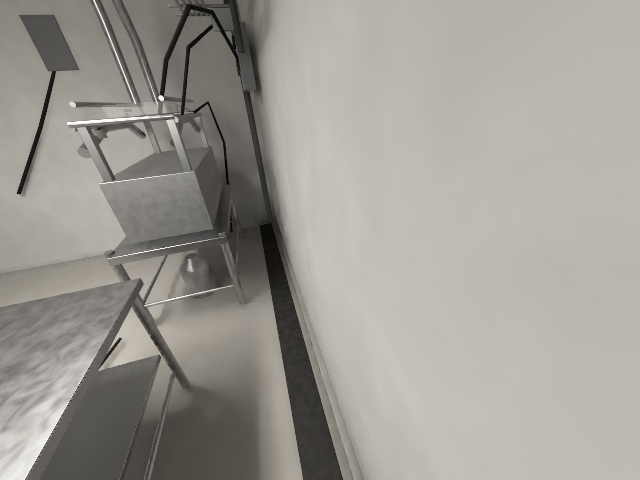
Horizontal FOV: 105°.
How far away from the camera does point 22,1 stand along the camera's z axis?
2052mm

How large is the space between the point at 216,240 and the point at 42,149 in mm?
2424

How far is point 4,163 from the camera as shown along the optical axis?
8.167 feet

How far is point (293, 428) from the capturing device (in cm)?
133.3

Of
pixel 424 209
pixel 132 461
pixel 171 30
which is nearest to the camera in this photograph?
pixel 424 209

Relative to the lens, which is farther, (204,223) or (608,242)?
(204,223)

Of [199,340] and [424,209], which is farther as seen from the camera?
[199,340]

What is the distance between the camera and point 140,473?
1.212 metres

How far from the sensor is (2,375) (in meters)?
0.785

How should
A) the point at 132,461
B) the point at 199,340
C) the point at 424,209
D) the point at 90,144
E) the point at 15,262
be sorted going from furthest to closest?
the point at 15,262 > the point at 199,340 > the point at 90,144 > the point at 132,461 > the point at 424,209

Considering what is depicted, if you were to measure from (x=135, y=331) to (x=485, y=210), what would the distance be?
256.8 centimetres

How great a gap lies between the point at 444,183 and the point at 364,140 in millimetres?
204

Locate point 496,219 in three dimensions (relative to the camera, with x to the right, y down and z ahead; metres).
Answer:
(0.157, -0.018, 0.216)

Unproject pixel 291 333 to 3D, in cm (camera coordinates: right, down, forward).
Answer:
(-21.9, 71.9, 187.0)

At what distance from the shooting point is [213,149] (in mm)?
2959

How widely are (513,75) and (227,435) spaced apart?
1773mm

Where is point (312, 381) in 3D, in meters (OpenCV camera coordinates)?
(-0.047, 0.896, 1.540)

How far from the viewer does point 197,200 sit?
1770 millimetres

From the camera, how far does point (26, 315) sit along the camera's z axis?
1.022 m

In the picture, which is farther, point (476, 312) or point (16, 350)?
point (16, 350)

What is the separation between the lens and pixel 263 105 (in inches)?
80.39

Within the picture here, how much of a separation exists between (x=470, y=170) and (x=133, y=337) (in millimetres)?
2527

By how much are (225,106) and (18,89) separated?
1817mm
